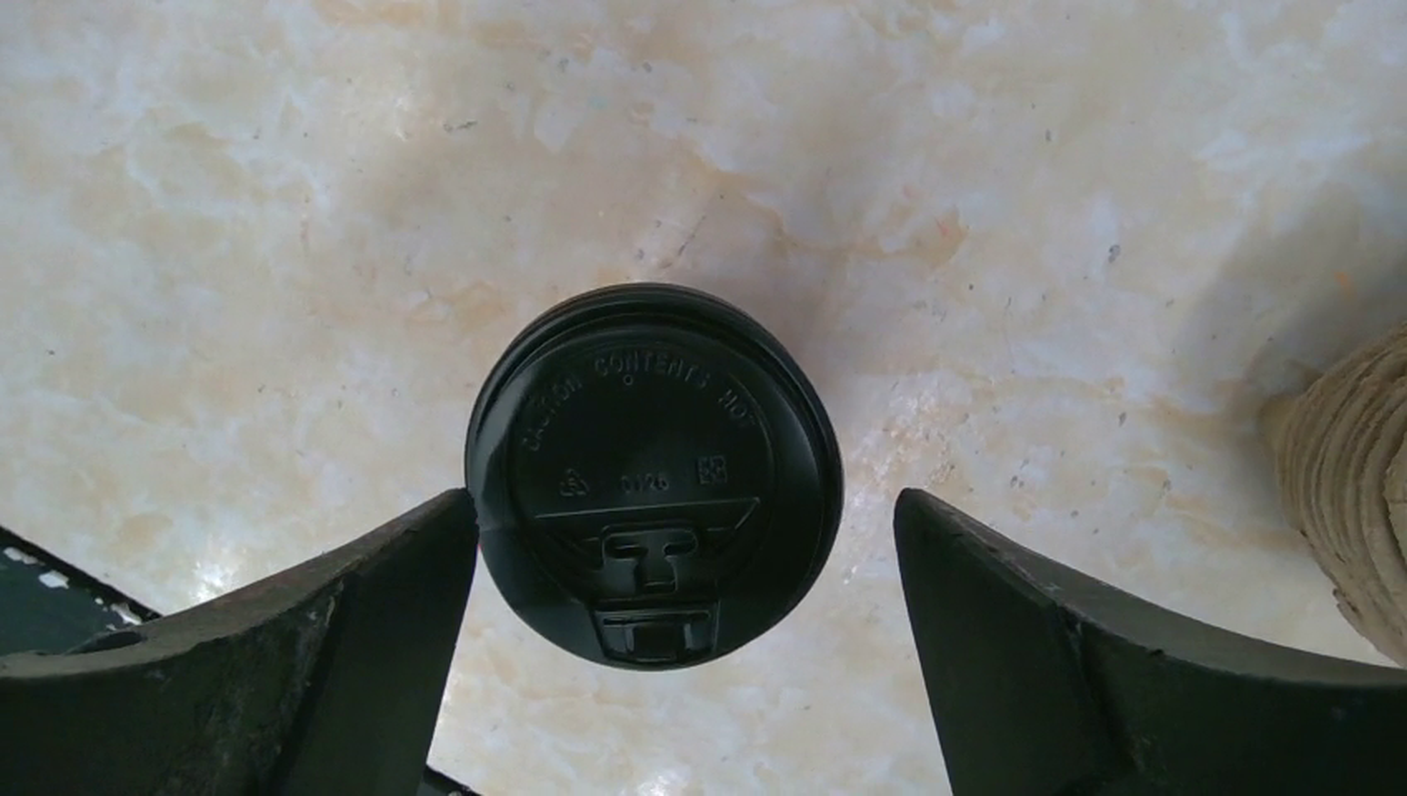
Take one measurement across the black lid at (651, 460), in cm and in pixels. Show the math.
Physical size ≈ 8.6 cm
Opposite edges: (613, 286), (695, 662)
Size in pixels = √((695 - 613)² + (662 - 286)²) = 385 px
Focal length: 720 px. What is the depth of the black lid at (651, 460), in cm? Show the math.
Distance from the camera = focal length · physical size / size in pixels = 720 · 8.6 / 385 = 16.1 cm
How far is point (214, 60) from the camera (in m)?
0.246
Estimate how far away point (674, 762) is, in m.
0.283
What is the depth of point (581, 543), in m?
0.158
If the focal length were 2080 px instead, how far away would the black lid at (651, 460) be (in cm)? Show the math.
Distance from the camera = focal length · physical size / size in pixels = 2080 · 8.6 / 385 = 46.5 cm
